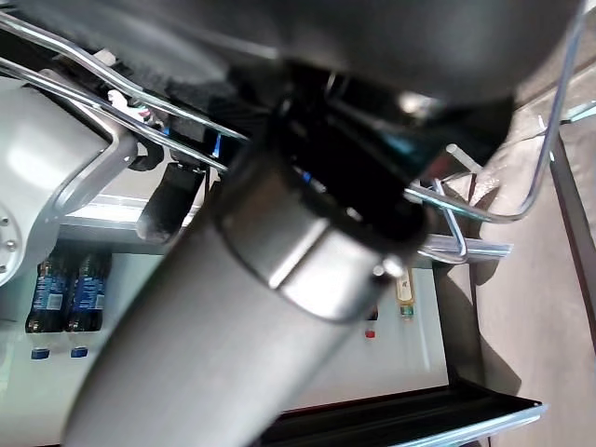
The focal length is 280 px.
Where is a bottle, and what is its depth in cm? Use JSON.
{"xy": [44, 323], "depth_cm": 54.8}
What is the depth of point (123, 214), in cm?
45.5
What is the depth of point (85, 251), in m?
0.601
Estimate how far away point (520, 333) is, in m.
0.895
